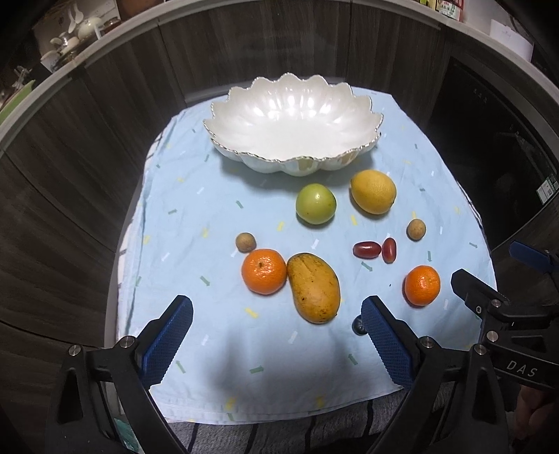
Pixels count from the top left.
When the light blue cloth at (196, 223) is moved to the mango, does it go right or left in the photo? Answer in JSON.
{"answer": "right"}
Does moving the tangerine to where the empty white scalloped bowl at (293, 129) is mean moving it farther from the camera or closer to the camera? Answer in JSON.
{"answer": "farther"}
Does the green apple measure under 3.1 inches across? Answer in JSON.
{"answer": true}
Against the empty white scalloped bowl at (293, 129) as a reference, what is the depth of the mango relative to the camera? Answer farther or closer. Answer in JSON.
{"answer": "closer"}
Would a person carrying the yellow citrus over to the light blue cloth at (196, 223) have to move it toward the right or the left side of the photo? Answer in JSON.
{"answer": "left"}
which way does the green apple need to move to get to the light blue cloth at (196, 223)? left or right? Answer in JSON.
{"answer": "left"}
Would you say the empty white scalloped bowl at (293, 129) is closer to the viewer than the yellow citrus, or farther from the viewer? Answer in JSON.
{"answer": "farther"}
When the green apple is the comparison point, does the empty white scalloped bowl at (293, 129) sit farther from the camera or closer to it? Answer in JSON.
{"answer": "farther"}
